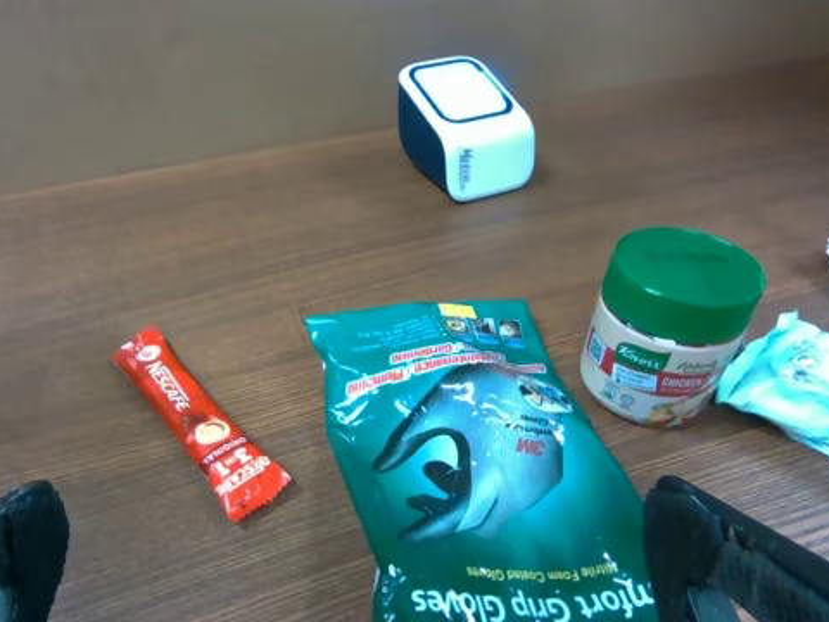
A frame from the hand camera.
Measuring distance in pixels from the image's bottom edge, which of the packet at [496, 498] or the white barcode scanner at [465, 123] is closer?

The packet.

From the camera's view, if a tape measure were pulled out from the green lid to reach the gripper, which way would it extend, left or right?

Left.

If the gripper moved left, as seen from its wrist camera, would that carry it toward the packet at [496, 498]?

No.

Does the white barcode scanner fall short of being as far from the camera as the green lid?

No.

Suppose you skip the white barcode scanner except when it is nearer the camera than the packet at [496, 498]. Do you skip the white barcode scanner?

Yes.

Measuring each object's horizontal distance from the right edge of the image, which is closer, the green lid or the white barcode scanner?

The green lid.

